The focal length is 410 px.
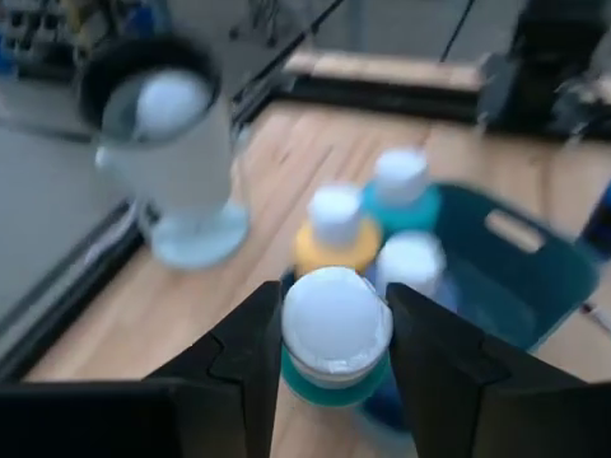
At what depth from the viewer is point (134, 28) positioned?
291.6 cm

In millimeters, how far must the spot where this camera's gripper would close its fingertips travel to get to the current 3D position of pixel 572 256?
193

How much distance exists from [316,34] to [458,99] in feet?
9.08

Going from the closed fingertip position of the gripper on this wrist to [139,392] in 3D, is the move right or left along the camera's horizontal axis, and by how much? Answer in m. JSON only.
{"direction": "left", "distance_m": 0.022}

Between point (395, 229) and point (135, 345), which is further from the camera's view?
point (135, 345)

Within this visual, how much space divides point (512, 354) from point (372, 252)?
0.537ft

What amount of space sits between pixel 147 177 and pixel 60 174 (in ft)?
6.92

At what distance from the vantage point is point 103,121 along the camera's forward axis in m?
0.33

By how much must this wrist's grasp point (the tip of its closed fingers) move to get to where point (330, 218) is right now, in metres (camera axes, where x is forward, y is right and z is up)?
(0.112, 0.005, 0.026)

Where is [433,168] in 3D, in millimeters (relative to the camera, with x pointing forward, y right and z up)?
(499, 154, 73)

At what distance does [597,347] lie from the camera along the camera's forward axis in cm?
32.3

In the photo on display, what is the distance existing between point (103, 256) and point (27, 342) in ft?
0.33

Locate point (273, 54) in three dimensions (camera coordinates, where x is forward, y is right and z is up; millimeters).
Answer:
(2908, -230, 1236)

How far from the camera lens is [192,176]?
1.087ft

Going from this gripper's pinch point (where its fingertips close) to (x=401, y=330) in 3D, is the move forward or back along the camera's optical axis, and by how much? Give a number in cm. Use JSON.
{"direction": "back", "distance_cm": 2.0}

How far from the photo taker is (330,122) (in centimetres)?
59.3

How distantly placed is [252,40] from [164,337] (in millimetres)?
3152

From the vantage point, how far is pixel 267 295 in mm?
96

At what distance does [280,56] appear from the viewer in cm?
286.0

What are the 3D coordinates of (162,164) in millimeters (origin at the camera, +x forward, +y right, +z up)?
(301, -105, 47)

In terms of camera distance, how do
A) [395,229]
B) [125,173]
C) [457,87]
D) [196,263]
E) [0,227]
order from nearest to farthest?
[395,229] → [125,173] → [196,263] → [457,87] → [0,227]

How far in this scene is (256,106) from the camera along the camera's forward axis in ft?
2.03

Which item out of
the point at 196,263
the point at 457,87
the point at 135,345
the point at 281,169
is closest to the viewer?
the point at 135,345

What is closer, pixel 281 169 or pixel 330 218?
pixel 330 218

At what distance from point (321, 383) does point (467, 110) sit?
1.788ft

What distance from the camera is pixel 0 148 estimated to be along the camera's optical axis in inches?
90.92

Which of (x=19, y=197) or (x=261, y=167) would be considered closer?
(x=261, y=167)
